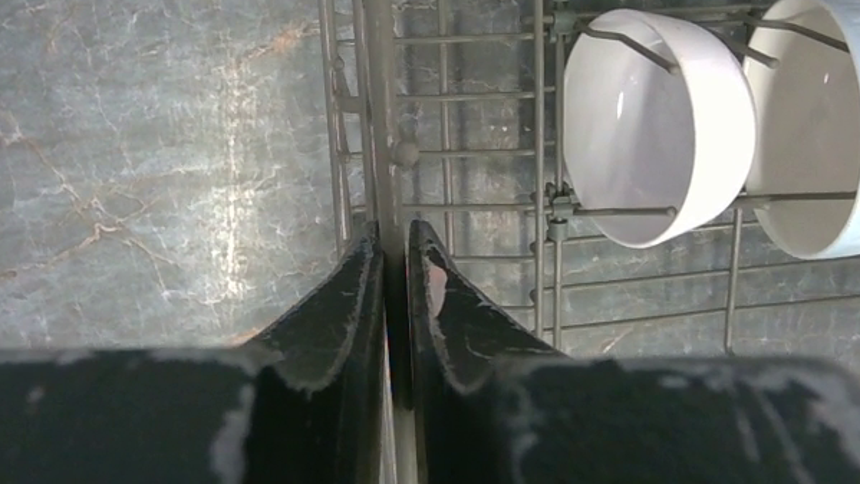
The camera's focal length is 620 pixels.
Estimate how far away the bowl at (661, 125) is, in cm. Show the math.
True size ≈ 9.8 cm
Edges: (658, 16), (658, 243)
Size in pixels = 243 - 16 = 227 px
Distance = focal length * true size / size in pixels = 620 * 9.8 / 227 = 26.8 cm
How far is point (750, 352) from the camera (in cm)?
41.7
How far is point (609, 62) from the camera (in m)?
0.308
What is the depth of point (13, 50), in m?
0.328
